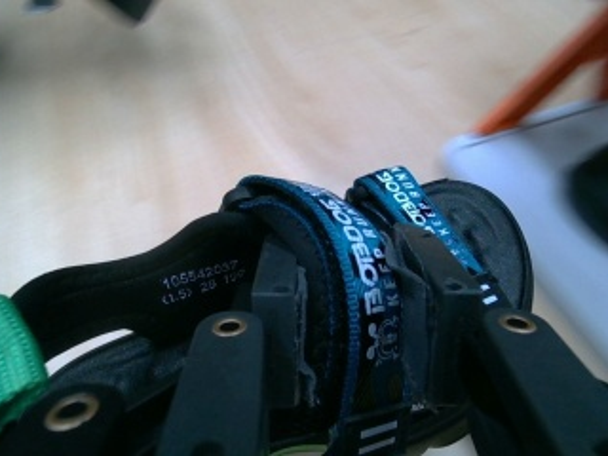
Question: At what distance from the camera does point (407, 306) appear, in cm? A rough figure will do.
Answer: 8cm

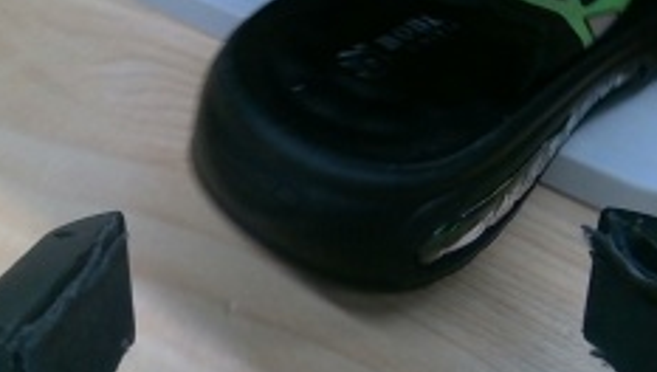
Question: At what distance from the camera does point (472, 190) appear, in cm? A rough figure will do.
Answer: 12cm

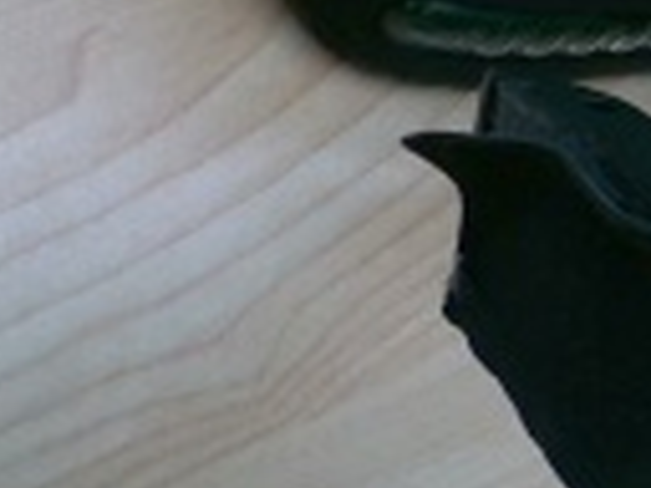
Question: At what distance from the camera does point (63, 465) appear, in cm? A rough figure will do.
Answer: 17cm

